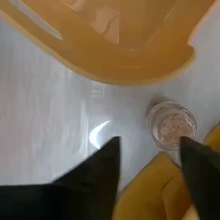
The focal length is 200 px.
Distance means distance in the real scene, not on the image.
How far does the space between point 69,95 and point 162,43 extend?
11.0cm

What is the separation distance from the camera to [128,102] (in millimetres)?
213

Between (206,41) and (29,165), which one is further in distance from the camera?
(29,165)

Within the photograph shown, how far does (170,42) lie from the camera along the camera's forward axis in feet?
0.626

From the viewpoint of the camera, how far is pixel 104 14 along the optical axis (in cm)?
19.8

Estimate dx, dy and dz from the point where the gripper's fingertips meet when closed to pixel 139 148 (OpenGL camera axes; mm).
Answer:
(10, -25, -114)

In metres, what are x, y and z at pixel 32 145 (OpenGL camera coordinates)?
(-0.085, -0.039, -0.229)

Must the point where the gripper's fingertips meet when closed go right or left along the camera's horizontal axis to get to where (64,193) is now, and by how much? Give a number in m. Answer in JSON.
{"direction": "left", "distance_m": 0.033}

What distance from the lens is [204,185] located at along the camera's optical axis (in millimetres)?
73

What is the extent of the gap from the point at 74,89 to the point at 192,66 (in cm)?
12.6

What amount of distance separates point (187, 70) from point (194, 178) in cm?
14.7

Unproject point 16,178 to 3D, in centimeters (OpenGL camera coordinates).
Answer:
(-10.5, -7.7, -23.8)

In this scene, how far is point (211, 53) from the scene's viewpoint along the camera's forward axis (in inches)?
7.77

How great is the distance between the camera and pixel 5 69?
216 millimetres

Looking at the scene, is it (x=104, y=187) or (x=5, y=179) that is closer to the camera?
(x=104, y=187)

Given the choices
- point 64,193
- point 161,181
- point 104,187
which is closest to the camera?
point 64,193

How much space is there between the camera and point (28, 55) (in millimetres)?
212

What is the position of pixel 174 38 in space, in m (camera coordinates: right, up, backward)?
(0.064, 0.071, -0.190)

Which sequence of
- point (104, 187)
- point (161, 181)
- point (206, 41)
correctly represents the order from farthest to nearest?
point (161, 181), point (206, 41), point (104, 187)

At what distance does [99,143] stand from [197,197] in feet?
0.498

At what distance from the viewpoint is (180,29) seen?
0.617ft

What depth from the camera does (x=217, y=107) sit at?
0.675 feet

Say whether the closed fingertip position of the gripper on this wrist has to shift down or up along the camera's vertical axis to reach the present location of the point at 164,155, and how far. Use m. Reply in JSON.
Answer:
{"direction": "down", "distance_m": 0.032}

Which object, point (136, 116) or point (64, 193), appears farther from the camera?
point (136, 116)

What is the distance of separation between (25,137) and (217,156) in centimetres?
20.5

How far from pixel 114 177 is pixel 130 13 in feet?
0.547

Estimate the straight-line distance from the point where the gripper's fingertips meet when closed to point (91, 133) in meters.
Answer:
0.123
